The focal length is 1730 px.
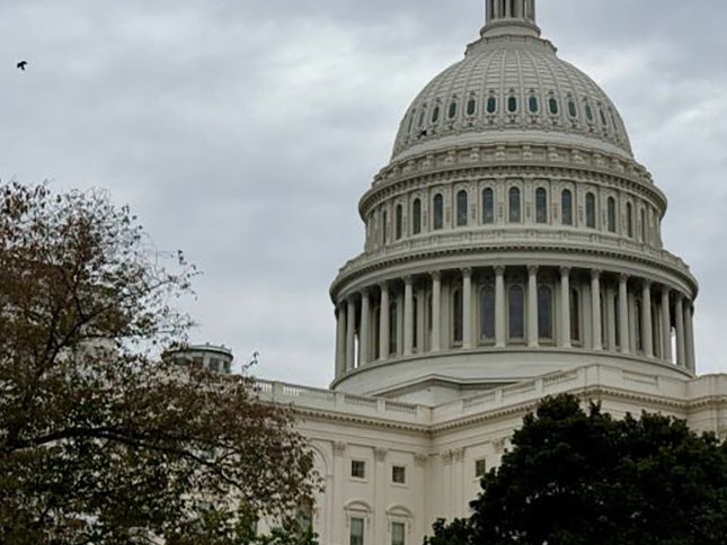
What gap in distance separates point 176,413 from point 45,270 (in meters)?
4.31

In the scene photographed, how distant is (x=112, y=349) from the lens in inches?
1643

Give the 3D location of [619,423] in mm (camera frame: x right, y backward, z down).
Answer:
(8802, -59385, 5226)

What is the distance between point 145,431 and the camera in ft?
128

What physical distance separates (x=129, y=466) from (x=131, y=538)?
5.21 ft

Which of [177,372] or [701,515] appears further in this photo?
[701,515]

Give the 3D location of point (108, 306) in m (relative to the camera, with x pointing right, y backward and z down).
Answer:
(-5.76, -39.89, 0.77)

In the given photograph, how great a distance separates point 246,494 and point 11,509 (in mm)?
5696

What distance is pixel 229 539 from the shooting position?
40.2 meters

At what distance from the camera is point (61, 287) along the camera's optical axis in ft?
129

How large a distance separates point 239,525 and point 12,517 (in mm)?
10479

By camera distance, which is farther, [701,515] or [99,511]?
[701,515]

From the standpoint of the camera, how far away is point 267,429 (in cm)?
4050

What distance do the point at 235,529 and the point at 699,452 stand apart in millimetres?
21741

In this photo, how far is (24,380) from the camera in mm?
38549

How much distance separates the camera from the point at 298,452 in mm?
41510

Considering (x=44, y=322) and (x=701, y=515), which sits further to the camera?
(x=701, y=515)

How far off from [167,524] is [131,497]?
1.08 m

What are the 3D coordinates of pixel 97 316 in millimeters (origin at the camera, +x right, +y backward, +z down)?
(-6008, -39854, 1001)

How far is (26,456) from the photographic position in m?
36.7

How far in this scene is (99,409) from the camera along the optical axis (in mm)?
38895
